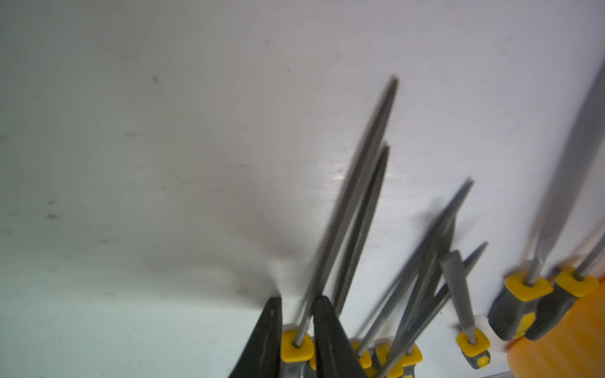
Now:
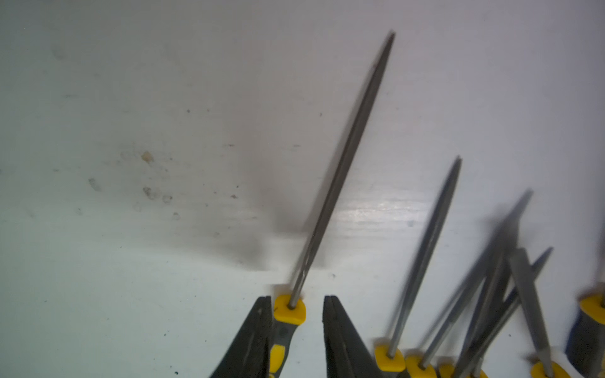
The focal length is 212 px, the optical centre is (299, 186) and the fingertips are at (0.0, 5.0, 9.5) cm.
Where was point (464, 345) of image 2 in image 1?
[399, 329]
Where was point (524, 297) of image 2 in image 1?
[454, 294]
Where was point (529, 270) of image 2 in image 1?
[461, 267]
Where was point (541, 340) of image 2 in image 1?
[467, 322]
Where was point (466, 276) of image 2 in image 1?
[400, 271]
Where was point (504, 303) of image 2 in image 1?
[435, 297]
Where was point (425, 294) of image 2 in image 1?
[355, 294]
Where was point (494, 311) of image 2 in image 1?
[426, 304]
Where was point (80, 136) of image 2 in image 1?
out of view
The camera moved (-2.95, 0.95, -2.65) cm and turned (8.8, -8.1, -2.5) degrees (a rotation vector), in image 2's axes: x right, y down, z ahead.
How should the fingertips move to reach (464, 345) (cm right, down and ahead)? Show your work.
Match in image 1: (399, 329)
Lens distortion: small
With the camera's turn undone = (399, 329) rotated by (-8.8, 8.1, 2.5) degrees = (447, 405)
Shift in y = 405 - 345 = 60 px
Pixels from centre = 405 - 186 = 219 px
Depth = (focal length × move down - pixels from centre × move ahead) / shift = (212 × 0.95 - 219 × (-2.65)) / 60 = (201.4 - (-580.35)) / 60 = 781.75 / 60 = 13.0 cm
Right of the camera ≈ 10.2 cm
Down from the camera ≈ 9.2 cm
From the fingertips = (right, down, depth) - fingertips = (10.2, 9.2, 13.0) - (0.0, 5.0, 9.5) = (10.2, 4.2, 3.5) cm
Between the fingers? no
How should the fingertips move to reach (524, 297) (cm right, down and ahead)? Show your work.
Match in image 1: (454, 294)
Lens distortion: small
With the camera's turn undone = (454, 294) rotated by (-8.8, 8.1, 2.5) degrees = (520, 367)
Shift in y = 367 - 297 = 70 px
Pixels from centre = 367 - 186 = 181 px
Depth = (focal length × move down - pixels from centre × move ahead) / shift = (212 × 0.95 - 181 × (-2.65)) / 70 = (201.4 - (-479.65)) / 70 = 681.05 / 70 = 9.7 cm
Right of the camera ≈ 10.4 cm
Down from the camera ≈ 4.8 cm
From the fingertips = (right, down, depth) - fingertips = (10.4, 4.8, 9.7) - (0.0, 5.0, 9.5) = (10.4, -0.2, 0.2) cm
Between the fingers? no
